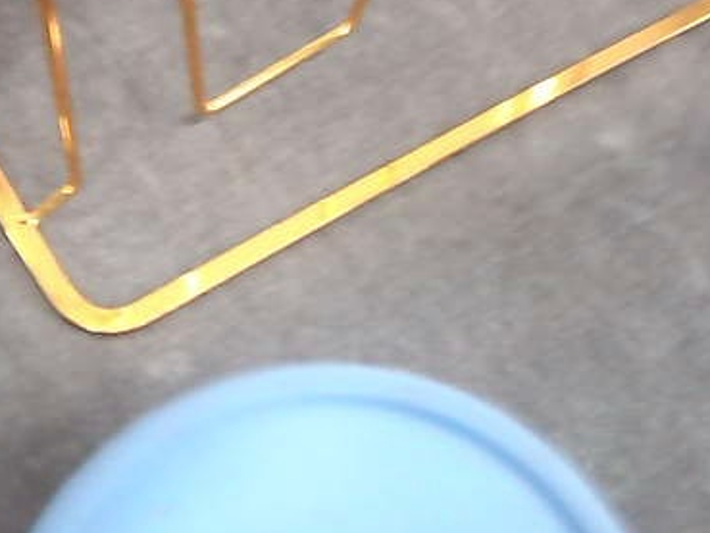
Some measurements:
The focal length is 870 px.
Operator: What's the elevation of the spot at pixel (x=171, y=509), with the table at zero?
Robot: about 102 millimetres
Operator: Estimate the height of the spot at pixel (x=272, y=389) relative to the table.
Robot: about 104 millimetres
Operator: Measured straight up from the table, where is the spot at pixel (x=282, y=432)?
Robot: about 103 millimetres
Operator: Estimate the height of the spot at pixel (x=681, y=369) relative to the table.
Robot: about 0 millimetres
